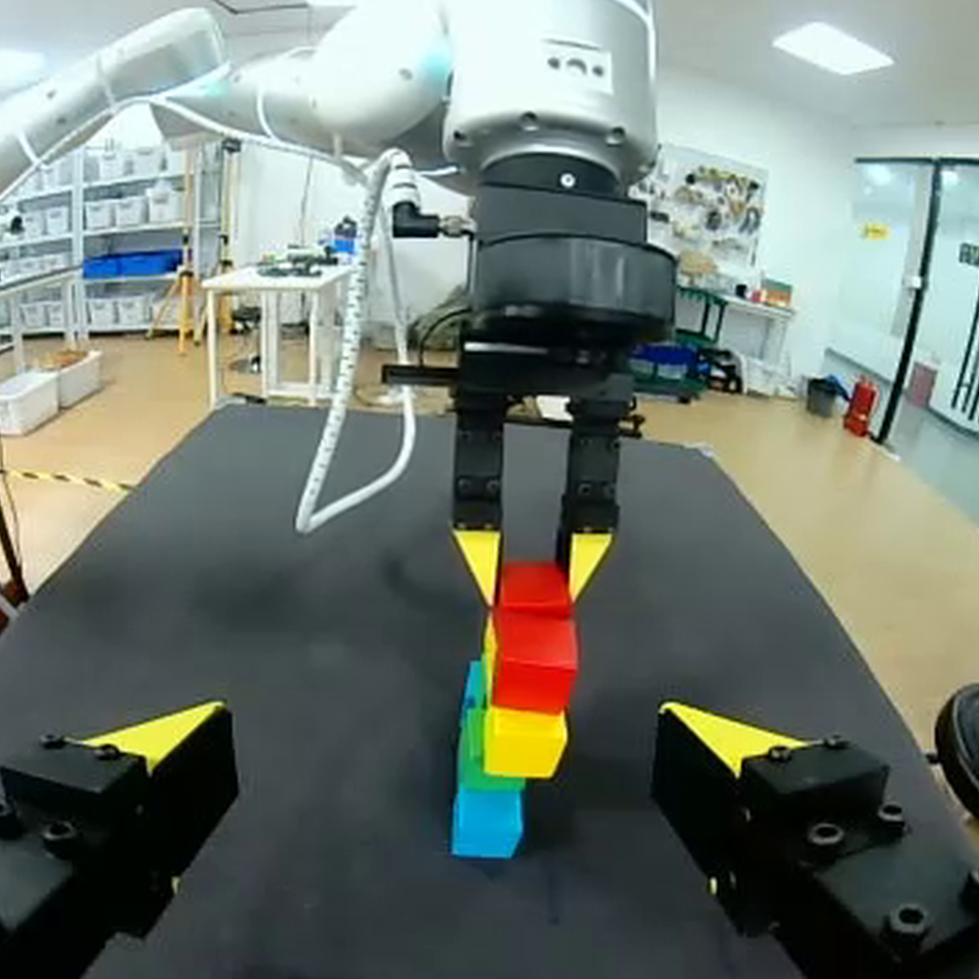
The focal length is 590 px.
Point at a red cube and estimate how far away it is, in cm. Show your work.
Position in the image: (537, 645)
Edge pixels: (532, 709), (536, 615)
Apparent span = sqrt((536 - 532)^2 + (709 - 615)^2) = 94 px
Real span: about 3.9 cm
Distance = focal length * real span / apparent span = 590 * 3.9 / 94 = 24.5 cm
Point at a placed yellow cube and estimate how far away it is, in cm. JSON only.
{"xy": [524, 742], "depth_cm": 22.5}
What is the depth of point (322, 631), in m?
0.39
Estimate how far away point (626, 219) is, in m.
0.20
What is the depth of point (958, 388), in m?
2.90
